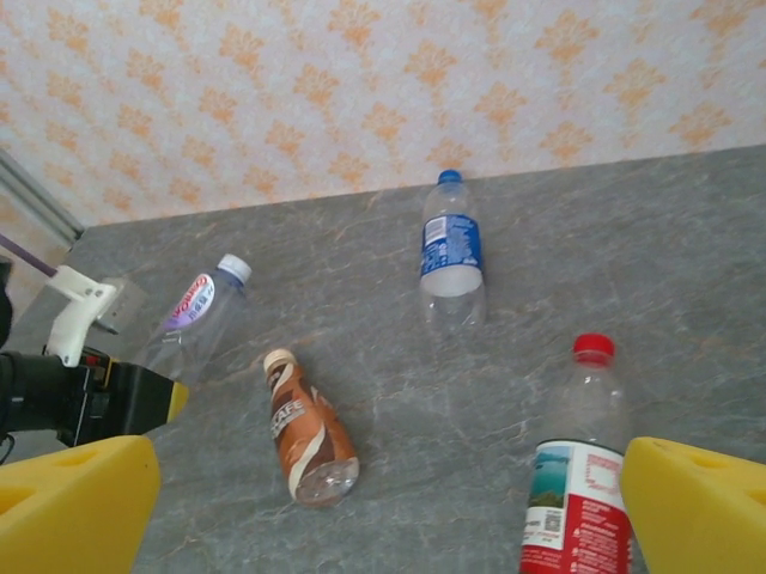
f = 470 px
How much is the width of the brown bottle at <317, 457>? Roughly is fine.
6 centimetres
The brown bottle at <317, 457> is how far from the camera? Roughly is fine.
37 centimetres
